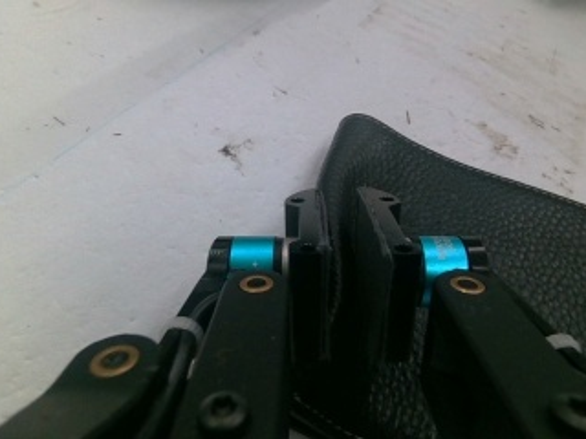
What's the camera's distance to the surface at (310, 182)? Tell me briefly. Roughly 13.7 cm from the viewpoint.
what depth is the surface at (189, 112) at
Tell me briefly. Around 15.0 cm.
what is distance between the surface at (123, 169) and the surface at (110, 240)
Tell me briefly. I'd say 2.7 cm.
